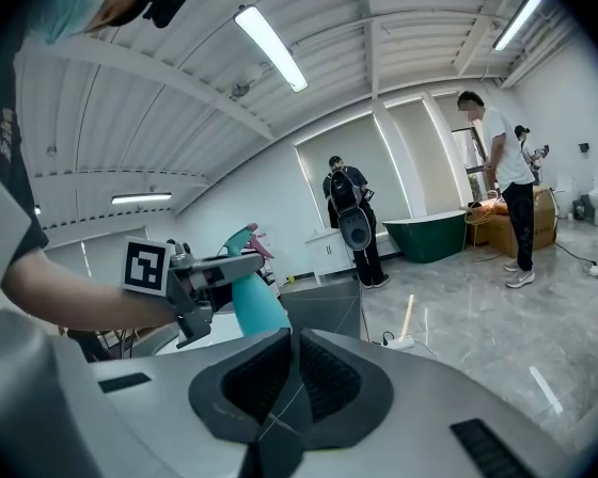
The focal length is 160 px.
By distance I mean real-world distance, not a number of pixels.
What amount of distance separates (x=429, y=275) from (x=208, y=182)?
447.6 centimetres

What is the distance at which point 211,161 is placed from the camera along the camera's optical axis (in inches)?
116.22

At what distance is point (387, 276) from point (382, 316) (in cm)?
73.5

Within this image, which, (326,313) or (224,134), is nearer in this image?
(326,313)

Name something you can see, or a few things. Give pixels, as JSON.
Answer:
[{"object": "bottle", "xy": [258, 304]}]

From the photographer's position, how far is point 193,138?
208.3 cm

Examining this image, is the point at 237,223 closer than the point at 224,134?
No

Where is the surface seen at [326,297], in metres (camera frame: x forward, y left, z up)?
(0.448, -0.080, -0.169)

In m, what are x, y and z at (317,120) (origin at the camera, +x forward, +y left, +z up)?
(2.672, -0.361, 2.246)

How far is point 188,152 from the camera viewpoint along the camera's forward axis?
2321 millimetres

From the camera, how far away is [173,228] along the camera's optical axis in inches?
161.86

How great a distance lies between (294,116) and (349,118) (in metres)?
1.00

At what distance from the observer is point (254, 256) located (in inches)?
9.05

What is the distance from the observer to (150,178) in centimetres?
221.5

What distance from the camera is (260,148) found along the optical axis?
9.482 ft

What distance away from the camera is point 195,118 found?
68.63 inches

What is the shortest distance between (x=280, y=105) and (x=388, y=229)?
2566 millimetres

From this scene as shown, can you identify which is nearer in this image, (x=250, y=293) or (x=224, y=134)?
(x=250, y=293)
